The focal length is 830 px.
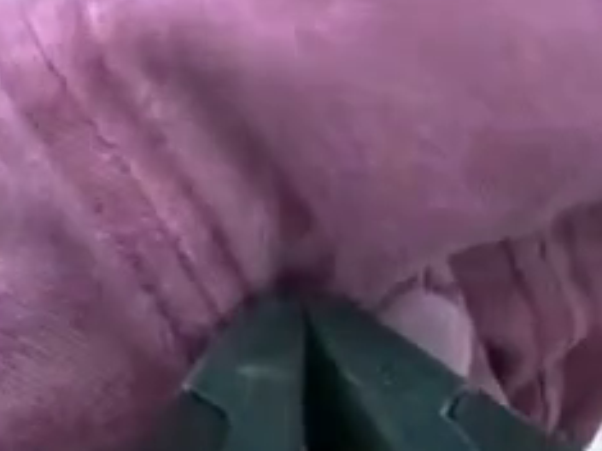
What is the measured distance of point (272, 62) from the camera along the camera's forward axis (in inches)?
3.89

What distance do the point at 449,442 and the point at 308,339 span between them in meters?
0.026

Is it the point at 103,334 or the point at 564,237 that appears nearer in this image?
the point at 103,334

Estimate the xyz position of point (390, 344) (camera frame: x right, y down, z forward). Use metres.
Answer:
(0.009, 0.012, 0.088)

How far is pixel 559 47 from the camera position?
0.101 meters

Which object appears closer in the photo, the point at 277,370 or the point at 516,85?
the point at 277,370

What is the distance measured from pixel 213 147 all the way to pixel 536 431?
0.161 ft

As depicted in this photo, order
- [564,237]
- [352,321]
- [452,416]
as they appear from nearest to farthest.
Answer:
[452,416] → [352,321] → [564,237]

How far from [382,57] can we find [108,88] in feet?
0.111

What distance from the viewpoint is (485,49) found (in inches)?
3.97

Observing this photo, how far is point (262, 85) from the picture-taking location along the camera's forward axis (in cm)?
9.9

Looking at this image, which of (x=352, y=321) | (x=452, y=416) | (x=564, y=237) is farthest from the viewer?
(x=564, y=237)

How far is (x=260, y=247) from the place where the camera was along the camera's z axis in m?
0.099

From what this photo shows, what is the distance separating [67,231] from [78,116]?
0.048ft

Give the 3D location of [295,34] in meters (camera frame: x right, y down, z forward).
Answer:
(-0.001, -0.023, 0.100)

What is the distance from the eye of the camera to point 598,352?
0.428 feet

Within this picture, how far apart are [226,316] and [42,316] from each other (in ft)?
0.071

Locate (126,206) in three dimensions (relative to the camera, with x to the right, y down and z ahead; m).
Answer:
(-0.021, -0.002, 0.097)

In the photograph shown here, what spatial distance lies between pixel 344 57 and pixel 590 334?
58 millimetres

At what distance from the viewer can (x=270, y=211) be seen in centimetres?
10.0

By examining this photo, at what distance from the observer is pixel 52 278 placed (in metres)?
0.096

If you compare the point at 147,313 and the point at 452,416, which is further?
the point at 147,313

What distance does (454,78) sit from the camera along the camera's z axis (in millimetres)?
100
